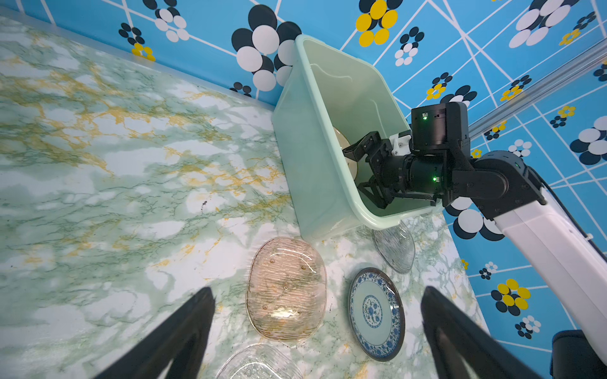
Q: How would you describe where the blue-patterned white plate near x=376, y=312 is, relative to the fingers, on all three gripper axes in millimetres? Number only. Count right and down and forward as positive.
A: 127, 347, 213
